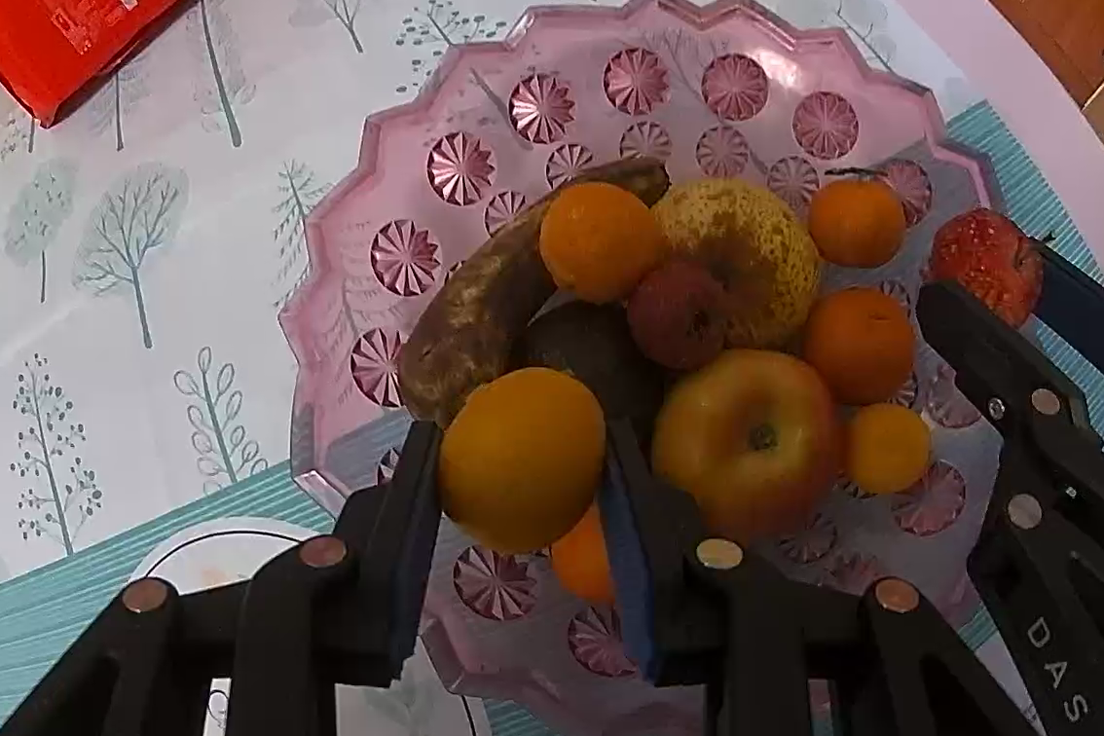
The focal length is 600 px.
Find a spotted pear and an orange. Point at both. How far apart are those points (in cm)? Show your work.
Spotted pear: pixel (758, 254), depth ≈ 18.7 cm
Orange: pixel (520, 459), depth ≈ 10.1 cm
Difference in the image plane ≈ 9.1 cm
Depth difference = 18.7 - 10.1 = 8.6 cm
Distance = sqrt(difference in the image plane^2 + depth difference^2) = sqrt(9.1^2 + 8.6^2) = 12.5 cm
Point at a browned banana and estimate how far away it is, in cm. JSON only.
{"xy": [486, 293], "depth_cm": 19.7}
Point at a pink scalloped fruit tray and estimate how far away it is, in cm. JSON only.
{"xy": [583, 69], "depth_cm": 23.7}
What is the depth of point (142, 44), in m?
0.372
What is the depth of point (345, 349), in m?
0.199
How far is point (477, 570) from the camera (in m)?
0.178
